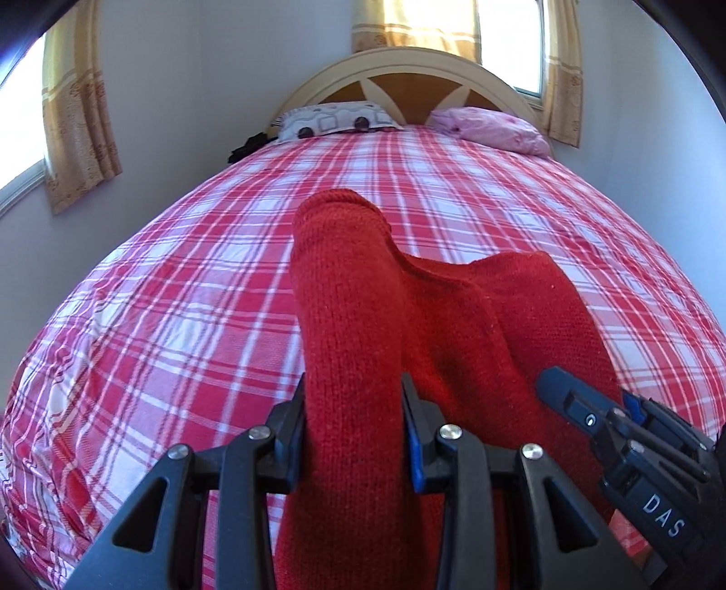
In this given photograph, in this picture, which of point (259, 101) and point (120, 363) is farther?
point (259, 101)

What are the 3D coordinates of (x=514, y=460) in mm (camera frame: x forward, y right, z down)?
(65, 49, 46)

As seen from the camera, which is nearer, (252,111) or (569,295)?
(569,295)

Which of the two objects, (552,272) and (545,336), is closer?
(545,336)

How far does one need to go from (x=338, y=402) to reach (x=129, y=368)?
270 millimetres

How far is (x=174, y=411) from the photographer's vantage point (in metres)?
0.19

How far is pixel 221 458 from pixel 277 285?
0.843 feet

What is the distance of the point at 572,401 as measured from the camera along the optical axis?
0.09 metres

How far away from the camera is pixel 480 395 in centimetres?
12.0

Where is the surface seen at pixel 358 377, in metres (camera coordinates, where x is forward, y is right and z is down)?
(0.091, 0.001, 0.023)

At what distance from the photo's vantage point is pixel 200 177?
151.7 cm

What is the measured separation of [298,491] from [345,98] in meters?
1.86

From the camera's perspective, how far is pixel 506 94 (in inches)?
44.24

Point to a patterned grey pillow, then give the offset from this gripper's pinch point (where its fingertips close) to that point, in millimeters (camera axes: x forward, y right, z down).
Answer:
(336,118), offset (954, -87, -936)

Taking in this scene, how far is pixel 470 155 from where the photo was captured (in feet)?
2.69

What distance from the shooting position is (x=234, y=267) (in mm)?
344

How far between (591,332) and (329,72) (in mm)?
1867

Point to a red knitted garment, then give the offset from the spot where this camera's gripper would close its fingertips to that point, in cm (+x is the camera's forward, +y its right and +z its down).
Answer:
(363,309), offset (-2.0, 0.4, -3.5)

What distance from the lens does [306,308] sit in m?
0.12

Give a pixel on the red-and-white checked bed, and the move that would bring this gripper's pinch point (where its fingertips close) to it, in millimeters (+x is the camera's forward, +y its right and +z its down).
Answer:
(159, 295), offset (172, -259, -54)

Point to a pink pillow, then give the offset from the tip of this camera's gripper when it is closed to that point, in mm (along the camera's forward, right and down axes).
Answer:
(490,127), offset (855, 642, -896)
